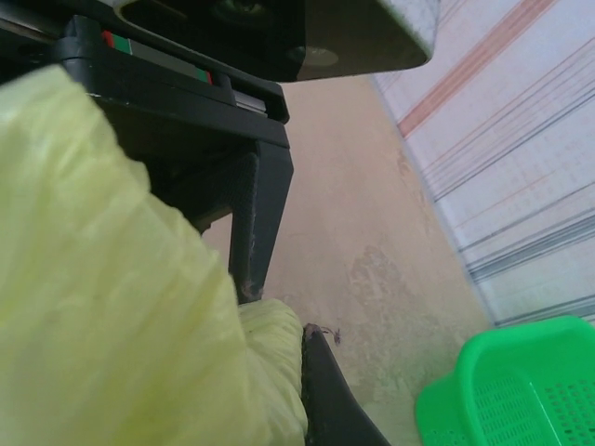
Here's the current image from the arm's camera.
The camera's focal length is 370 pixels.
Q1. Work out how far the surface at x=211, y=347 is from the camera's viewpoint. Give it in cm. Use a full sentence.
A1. Measured from the camera, the surface at x=211, y=347 is 6.2 centimeters away.

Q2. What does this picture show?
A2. A black gripper is holding pale yellow, crinkled material above a brownish surface, with a bright green plastic basket at the lower right and a whitish striped surface at the upper right.

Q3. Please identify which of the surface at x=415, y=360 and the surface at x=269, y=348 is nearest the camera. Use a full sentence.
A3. Measured from the camera, the closer of the surface at x=415, y=360 and the surface at x=269, y=348 is the surface at x=269, y=348.

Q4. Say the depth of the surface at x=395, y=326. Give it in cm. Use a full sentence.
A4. The surface at x=395, y=326 lies at roughly 40.2 centimeters from the camera.

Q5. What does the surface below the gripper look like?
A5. It is a plain brownish surface with some darker marks, next to a whitish area with stripes.

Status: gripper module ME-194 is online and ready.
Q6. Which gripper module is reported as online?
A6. The gripper module reported as online is ME-194.

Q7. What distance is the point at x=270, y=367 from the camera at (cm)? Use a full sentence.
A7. The distance from the camera to the point at x=270, y=367 is 7.0 centimeters.

